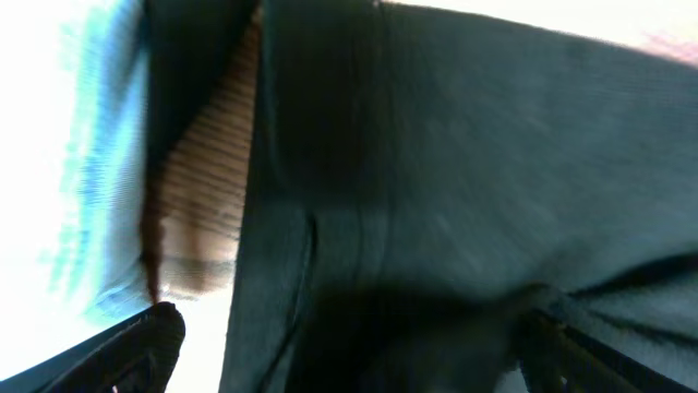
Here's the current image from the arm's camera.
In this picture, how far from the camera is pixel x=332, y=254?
Looks like 4 in.

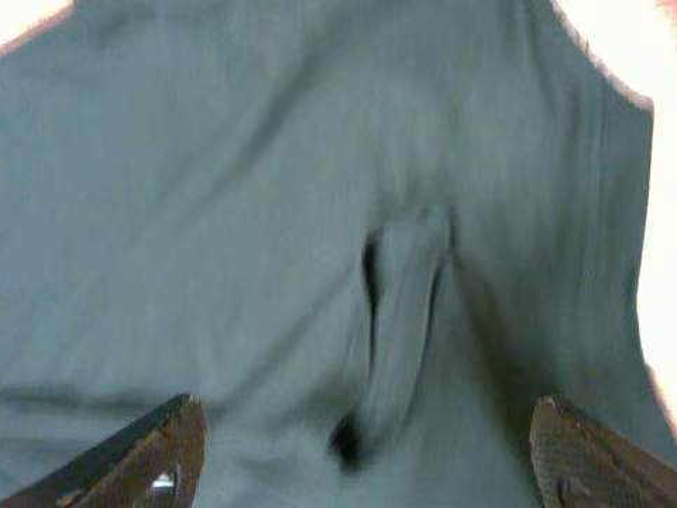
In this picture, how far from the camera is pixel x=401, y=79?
Looks like 9 in.

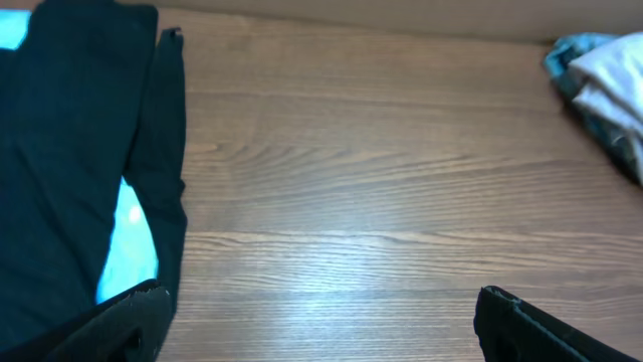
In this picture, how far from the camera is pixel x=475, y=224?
Looks like 18 in.

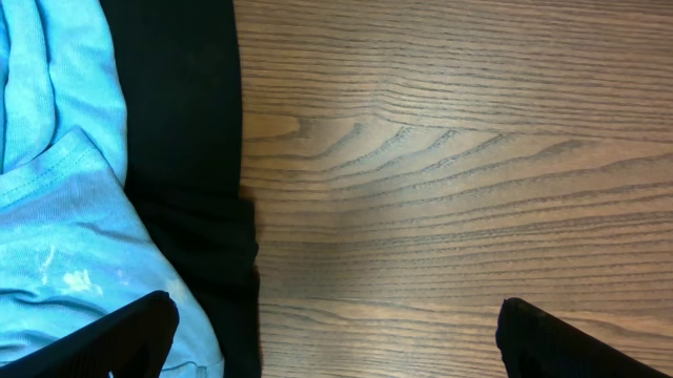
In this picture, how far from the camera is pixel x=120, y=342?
Looks like 3 in.

